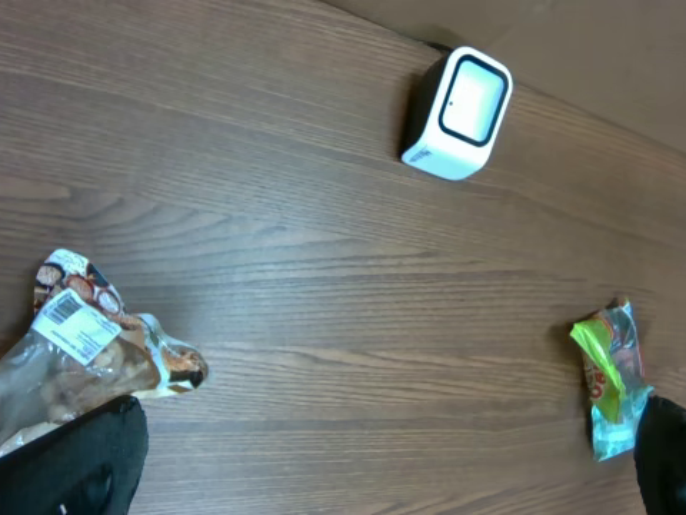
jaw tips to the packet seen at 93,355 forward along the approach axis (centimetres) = 19.3
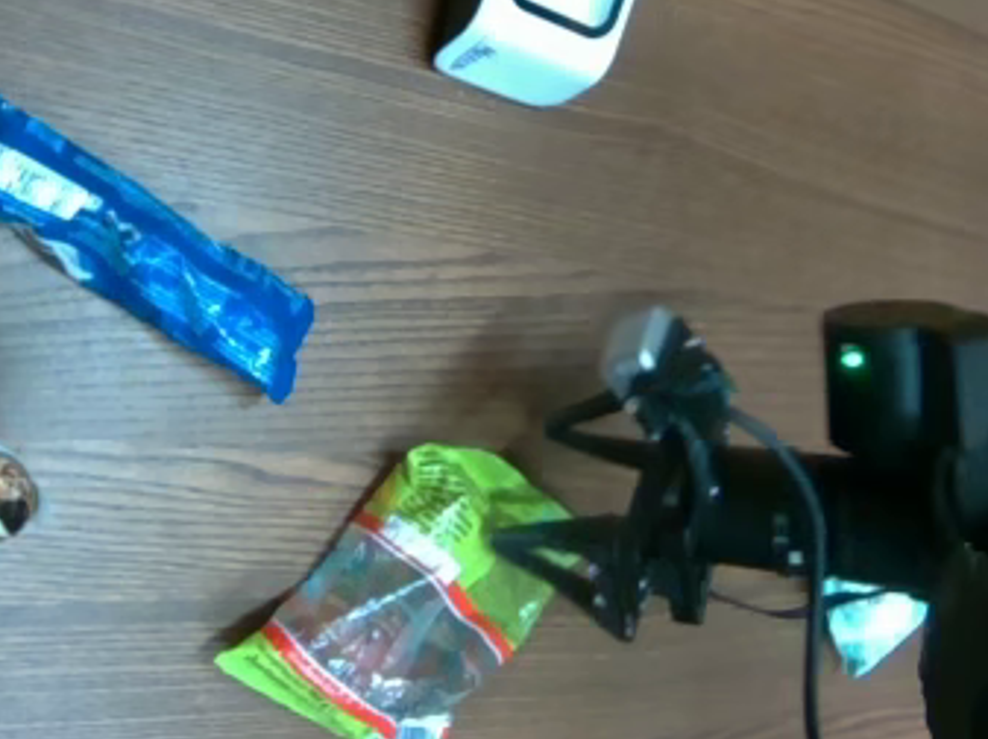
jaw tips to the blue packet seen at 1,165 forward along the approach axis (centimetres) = 30.7
